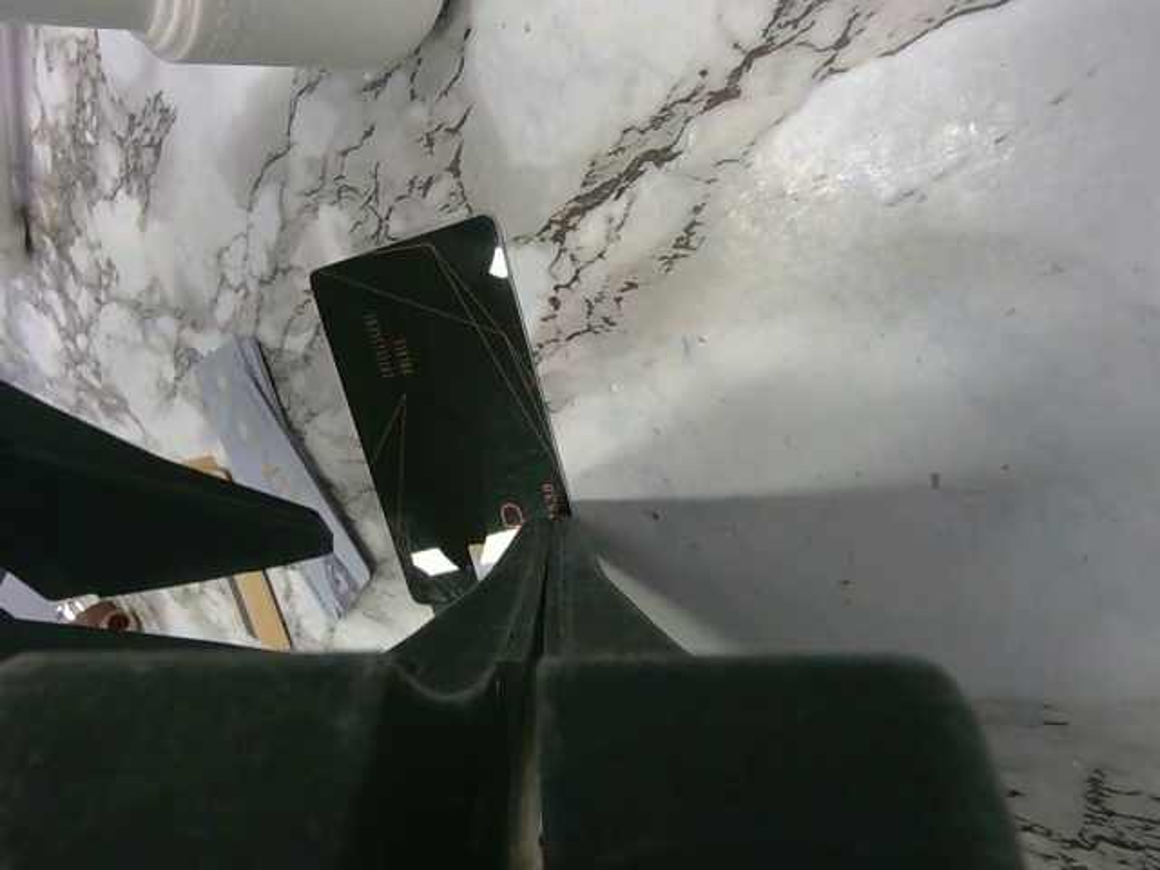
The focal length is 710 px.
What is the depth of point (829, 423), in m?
0.105
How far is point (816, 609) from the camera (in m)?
0.117
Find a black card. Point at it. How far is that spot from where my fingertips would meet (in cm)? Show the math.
Where the fingertips would meet: at (555, 533), depth ≈ 14.9 cm
Black card: at (421, 312), depth ≈ 15.6 cm
Forward = object depth − fingertip depth = 15.6 − 14.9 = 0.7 cm
Right of the fingertips ≈ -3.0 cm
Down from the fingertips ≈ -4.7 cm
Distance = √(forward² + right² + down²) = √(0.7² + (-3.0)² + (-4.7)²) = 5.6 cm
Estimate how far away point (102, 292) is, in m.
0.334
